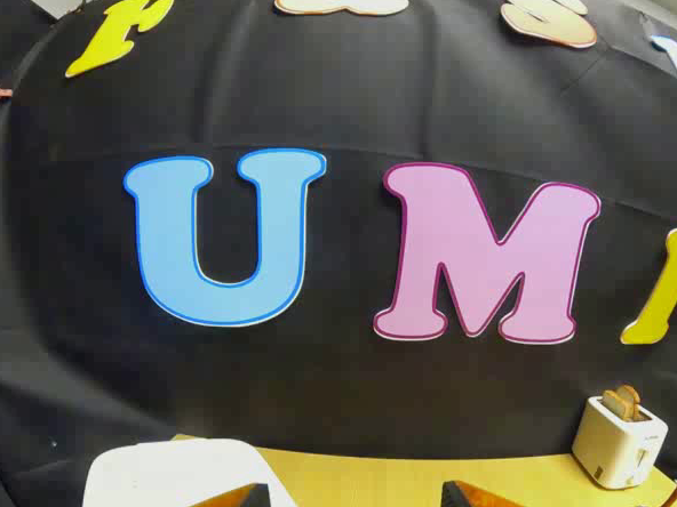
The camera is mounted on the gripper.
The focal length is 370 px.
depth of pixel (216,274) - 0.553 m
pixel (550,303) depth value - 0.514 m
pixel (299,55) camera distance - 0.504 m
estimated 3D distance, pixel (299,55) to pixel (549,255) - 0.525 m
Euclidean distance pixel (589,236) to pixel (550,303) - 0.141 m
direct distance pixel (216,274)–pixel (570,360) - 0.626 m
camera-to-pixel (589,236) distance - 0.487 m
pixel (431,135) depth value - 0.497 m
